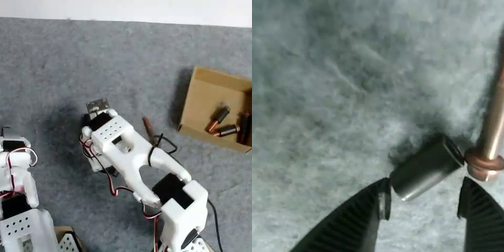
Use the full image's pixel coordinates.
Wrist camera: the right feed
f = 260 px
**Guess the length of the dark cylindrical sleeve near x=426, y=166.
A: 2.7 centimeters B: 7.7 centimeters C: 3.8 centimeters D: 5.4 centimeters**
C

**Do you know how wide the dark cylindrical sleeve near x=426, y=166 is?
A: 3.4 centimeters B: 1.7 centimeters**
B

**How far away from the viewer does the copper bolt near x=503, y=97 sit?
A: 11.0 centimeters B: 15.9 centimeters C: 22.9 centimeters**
A

